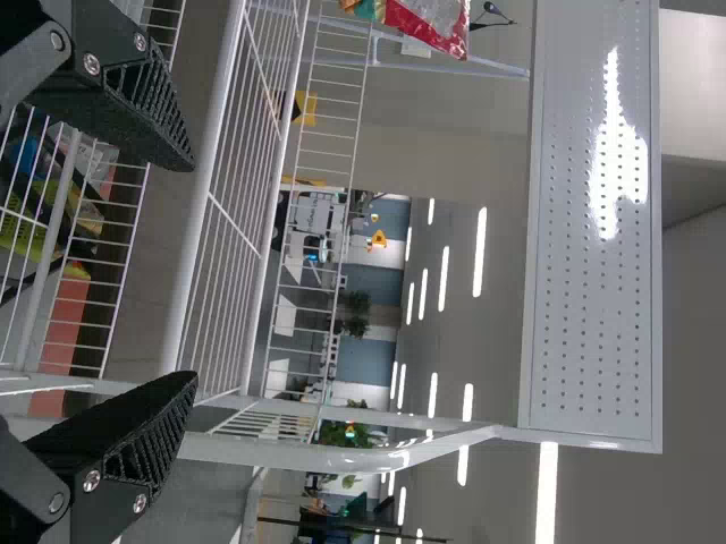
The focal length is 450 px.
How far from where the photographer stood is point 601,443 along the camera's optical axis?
551 mm

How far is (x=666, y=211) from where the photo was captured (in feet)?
7.28

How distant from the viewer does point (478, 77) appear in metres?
1.76

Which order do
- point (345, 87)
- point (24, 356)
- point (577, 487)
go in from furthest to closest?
1. point (577, 487)
2. point (345, 87)
3. point (24, 356)

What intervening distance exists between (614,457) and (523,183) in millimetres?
1784

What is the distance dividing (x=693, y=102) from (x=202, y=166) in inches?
82.96

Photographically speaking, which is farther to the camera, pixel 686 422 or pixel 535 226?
pixel 686 422

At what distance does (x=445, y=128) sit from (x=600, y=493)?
97.13 inches

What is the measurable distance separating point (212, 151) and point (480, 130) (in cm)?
155.5

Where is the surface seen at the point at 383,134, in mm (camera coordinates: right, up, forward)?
(64, 549, 1812)

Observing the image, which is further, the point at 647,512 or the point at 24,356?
the point at 647,512

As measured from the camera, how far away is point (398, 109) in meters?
1.73

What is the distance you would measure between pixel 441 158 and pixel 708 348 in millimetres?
1511

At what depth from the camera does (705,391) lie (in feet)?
6.67

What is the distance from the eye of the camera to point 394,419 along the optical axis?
545mm

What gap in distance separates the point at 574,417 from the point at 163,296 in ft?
1.95

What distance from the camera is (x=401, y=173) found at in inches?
85.86

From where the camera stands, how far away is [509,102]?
5.720 ft

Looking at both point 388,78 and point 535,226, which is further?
point 388,78

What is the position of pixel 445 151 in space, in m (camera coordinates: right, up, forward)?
(0.328, 0.503, 1.899)

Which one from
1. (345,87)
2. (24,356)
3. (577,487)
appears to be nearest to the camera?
(24,356)

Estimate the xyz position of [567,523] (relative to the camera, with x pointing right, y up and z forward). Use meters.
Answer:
(1.386, -1.770, 3.074)

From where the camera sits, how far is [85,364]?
0.55 metres
